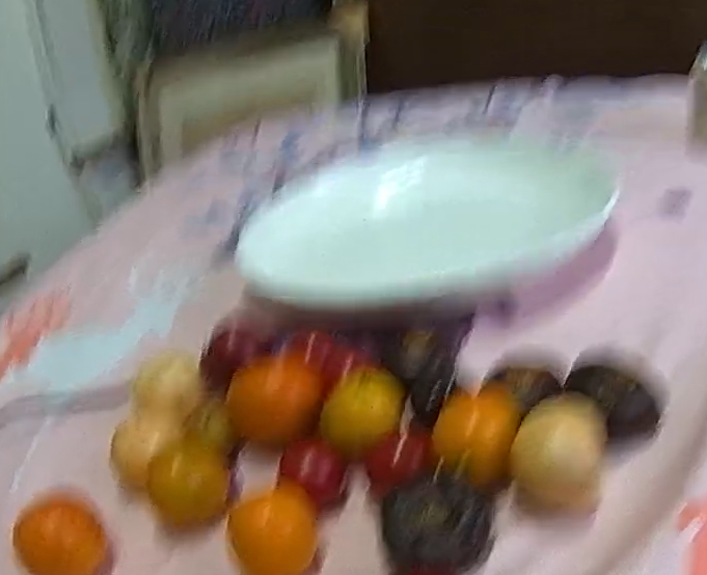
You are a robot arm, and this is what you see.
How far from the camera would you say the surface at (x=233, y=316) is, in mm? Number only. 431
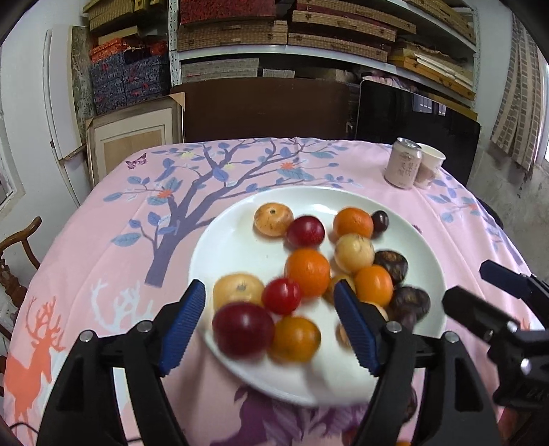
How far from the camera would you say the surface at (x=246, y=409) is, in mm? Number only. 119
